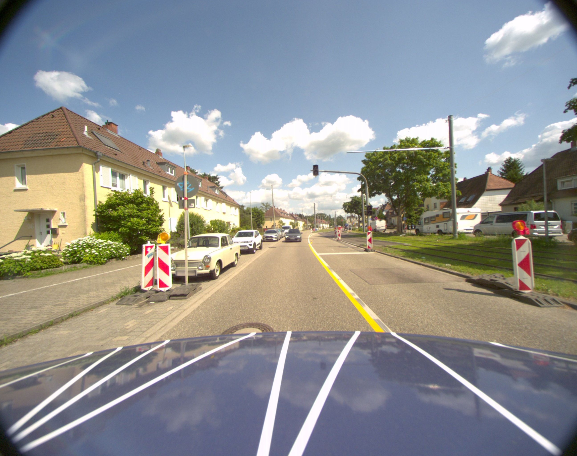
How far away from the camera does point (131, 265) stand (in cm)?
983

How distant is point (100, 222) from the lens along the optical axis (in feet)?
39.7

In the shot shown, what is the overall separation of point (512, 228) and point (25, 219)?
30.8m

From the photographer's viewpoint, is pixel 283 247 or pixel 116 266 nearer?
pixel 116 266

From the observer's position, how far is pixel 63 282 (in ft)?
22.5

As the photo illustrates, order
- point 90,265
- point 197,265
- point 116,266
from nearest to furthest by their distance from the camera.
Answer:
point 197,265
point 90,265
point 116,266

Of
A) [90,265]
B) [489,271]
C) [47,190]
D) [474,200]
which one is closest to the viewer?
[489,271]

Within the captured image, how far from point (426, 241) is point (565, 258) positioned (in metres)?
10.1

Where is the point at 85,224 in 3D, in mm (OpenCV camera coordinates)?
(-11545, -338, 11437)

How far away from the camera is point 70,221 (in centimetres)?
1147

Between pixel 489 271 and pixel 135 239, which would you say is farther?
pixel 135 239

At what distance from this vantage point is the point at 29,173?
11623 mm

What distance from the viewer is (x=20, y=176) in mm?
11851

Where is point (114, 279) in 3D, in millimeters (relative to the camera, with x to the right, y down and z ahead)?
(-5952, 1692, 6893)

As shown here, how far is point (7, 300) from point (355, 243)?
64.8 feet

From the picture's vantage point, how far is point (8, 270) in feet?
23.2

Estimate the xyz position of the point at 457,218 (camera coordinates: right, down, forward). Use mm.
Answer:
(13369, -968, 16114)

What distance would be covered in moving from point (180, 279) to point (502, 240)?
18.1 meters

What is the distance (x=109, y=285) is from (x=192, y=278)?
2799mm

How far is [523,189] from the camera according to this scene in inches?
1058

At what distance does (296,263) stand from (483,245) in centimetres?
1301

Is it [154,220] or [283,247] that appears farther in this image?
[283,247]

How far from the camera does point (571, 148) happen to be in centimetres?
2407
